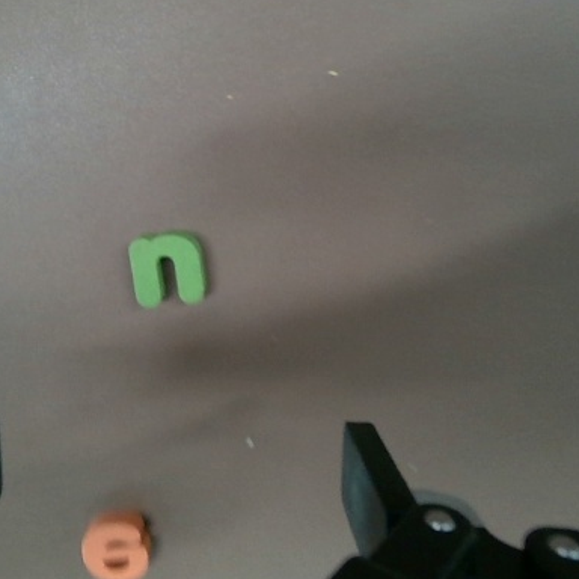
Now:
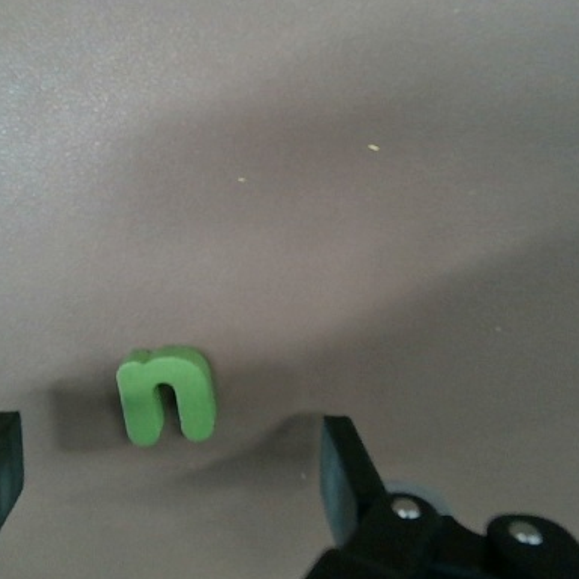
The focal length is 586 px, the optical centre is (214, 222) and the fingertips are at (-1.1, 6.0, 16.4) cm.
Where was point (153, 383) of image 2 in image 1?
[156, 256]
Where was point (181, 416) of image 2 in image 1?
[178, 282]
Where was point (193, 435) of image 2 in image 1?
[187, 297]
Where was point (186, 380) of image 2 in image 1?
[183, 255]
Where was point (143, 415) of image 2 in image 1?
[149, 283]
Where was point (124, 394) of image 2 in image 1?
[134, 265]
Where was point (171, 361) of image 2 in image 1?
[172, 238]
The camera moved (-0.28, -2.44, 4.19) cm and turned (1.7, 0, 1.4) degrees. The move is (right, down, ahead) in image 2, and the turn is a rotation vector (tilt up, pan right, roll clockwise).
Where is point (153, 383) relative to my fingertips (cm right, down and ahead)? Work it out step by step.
In image 1: (156, 256)
Lens distortion: small
Corrected for the turn = (156, 256) rotated by (-1.7, 0, -1.4) degrees = (157, 275)
Shift in y = 275 - 383 = -108 px
Pixels from centre = 275 - 222 = 53 px
Depth = (focal length * move down - pixels from centre * move ahead) / shift = (586 * (-2.44) - 53 * 4.19) / (-108) = (-1429.84 - 222.07) / (-108) = -1651.91 / (-108) = 15.3 cm
Right of the camera = (x - centre x) * depth / focal length = (153 - 214) * 15.3 / 586 = -1.6 cm
Down from the camera = (y - centre y) * depth / focal length = (383 - 222) * 15.3 / 586 = 4.2 cm
From the fingertips = (right, down, depth) - fingertips = (-1.6, 4.2, 15.3) - (-1.1, 6.0, 16.4) = (-0.5, -1.8, -1.1) cm
Between the fingers? no
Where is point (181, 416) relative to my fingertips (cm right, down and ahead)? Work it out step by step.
In image 1: (178, 282)
Lens distortion: small
Corrected for the turn = (178, 282) rotated by (-1.7, 0, -1.4) degrees = (180, 300)
Shift in y = 300 - 416 = -116 px
Pixels from centre = 300 - 222 = 78 px
Depth = (focal length * move down - pixels from centre * move ahead) / shift = (586 * (-2.44) - 78 * 4.19) / (-116) = (-1429.84 - 326.82) / (-116) = -1756.66 / (-116) = 15.1 cm
Right of the camera = (x - centre x) * depth / focal length = (181 - 214) * 15.1 / 586 = -0.9 cm
Down from the camera = (y - centre y) * depth / focal length = (416 - 222) * 15.1 / 586 = 5.0 cm
From the fingertips = (right, down, depth) - fingertips = (-0.9, 5.0, 15.1) - (-1.1, 6.0, 16.4) = (0.2, -1.0, -1.3) cm
Between the fingers? maybe
